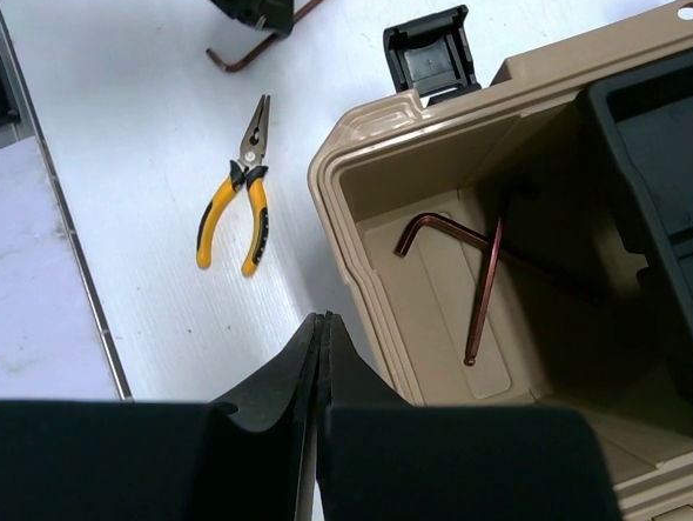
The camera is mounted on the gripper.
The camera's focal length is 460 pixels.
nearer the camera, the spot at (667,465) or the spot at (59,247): spot at (667,465)
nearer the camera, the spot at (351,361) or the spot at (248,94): spot at (351,361)
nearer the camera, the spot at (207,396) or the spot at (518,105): spot at (518,105)
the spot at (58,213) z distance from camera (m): 0.410
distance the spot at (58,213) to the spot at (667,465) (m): 0.484
